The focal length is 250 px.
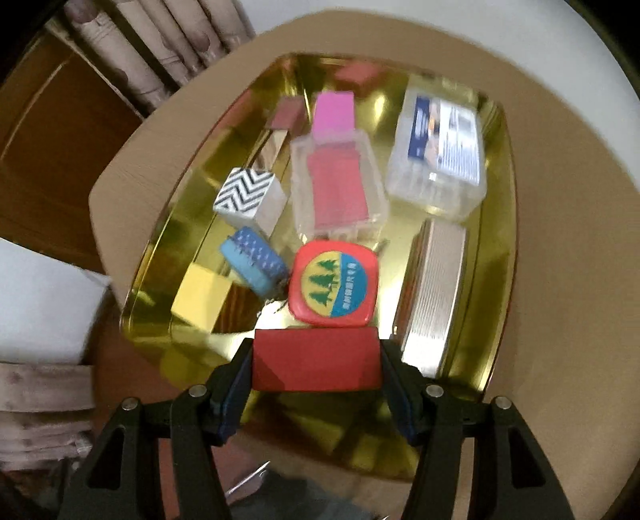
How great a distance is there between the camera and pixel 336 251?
12.4 cm

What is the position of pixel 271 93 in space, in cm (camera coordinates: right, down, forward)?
(-3.4, -14.0, 14.6)

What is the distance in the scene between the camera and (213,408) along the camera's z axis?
6.7 centimetres

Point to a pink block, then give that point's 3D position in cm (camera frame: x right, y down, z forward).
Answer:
(334,113), at (1.3, -11.9, 14.9)

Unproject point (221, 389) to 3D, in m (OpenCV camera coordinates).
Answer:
(-0.034, 0.040, 0.075)

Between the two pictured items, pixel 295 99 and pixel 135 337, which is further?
pixel 295 99

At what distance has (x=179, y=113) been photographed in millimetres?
213

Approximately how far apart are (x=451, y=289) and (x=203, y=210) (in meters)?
0.149

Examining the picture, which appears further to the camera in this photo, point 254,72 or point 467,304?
point 254,72

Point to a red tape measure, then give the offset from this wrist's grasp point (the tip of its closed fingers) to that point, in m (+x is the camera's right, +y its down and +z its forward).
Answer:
(334, 283), offset (0.008, -0.033, -0.009)

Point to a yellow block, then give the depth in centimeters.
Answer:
[201,297], 11.4 centimeters

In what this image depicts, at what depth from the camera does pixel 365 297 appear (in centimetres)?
11.8

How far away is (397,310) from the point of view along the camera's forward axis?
0.131 metres

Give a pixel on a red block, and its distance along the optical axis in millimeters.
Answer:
(315,358), 103 millimeters

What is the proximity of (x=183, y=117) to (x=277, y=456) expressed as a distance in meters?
0.340

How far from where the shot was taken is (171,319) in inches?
5.27

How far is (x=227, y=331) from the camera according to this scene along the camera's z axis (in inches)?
4.76

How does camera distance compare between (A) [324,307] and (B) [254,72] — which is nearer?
(A) [324,307]

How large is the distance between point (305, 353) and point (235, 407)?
3.9 cm

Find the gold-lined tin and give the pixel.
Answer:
(496, 248)

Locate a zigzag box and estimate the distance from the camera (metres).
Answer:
[247, 193], 0.123 metres

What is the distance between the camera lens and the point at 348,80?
0.505ft

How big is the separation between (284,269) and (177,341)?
88mm
